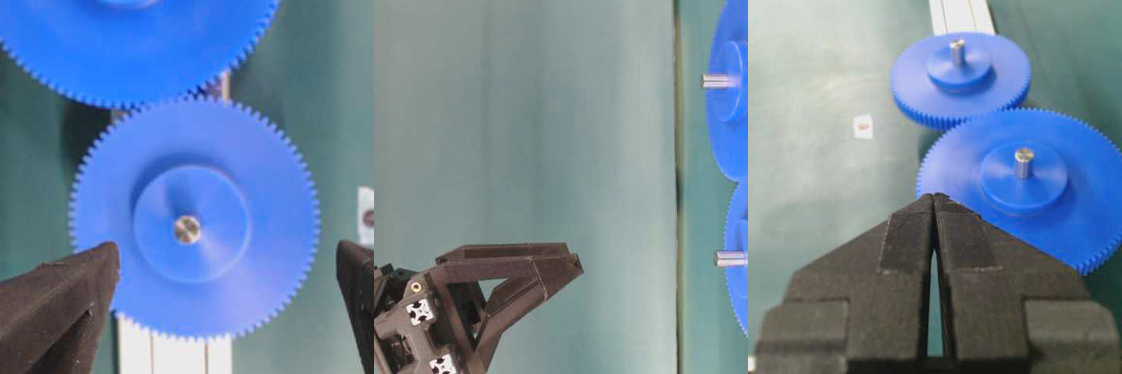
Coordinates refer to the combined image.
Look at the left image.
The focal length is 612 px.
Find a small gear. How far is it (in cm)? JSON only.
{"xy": [194, 220], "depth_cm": 25.7}
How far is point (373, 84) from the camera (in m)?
0.33
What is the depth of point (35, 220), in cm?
33.4
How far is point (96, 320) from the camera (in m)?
0.15
